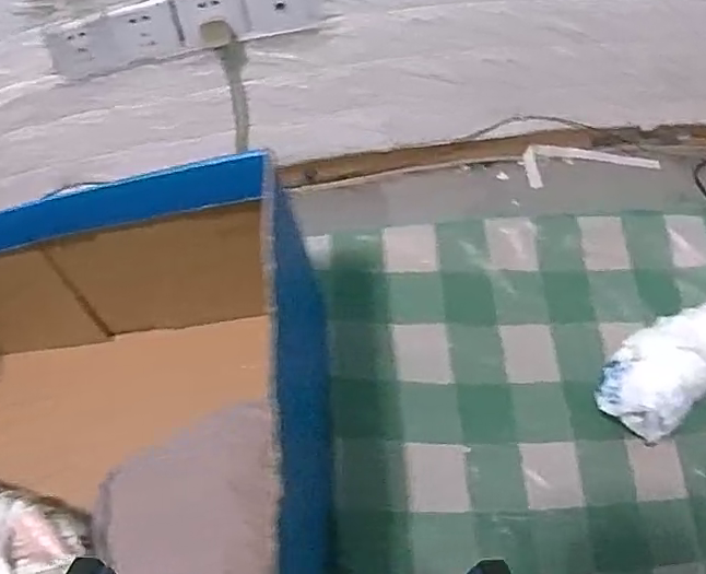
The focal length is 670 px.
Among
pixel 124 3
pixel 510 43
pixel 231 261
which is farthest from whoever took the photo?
pixel 510 43

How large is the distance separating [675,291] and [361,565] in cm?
24.7

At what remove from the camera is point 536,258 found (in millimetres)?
381

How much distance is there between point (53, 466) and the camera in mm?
324

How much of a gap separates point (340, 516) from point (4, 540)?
0.151 metres

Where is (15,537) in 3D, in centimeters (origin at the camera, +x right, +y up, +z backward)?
(-14.6, -10.5, -24.9)

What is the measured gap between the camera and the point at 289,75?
0.867 m

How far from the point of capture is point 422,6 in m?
0.808

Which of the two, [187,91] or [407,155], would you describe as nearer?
[187,91]

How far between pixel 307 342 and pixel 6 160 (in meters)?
0.809

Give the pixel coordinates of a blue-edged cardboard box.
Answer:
(291,359)

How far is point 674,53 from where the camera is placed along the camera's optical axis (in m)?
0.879

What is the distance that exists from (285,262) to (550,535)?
0.174 metres

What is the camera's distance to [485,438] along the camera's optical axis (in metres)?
0.318

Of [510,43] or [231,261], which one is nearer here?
[231,261]

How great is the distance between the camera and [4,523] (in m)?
0.255

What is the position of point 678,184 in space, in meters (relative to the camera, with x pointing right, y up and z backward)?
(0.508, 0.175, -0.959)

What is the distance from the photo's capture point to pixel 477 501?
11.71 inches
